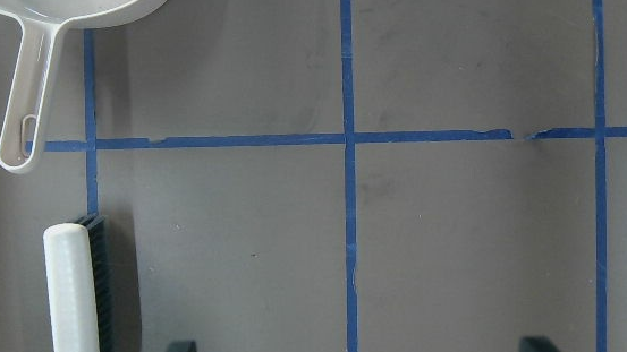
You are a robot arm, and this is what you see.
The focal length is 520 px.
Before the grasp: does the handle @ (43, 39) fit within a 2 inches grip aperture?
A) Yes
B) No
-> A)
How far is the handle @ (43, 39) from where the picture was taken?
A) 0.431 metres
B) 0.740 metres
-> A)
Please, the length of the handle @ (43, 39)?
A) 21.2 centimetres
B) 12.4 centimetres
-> B)
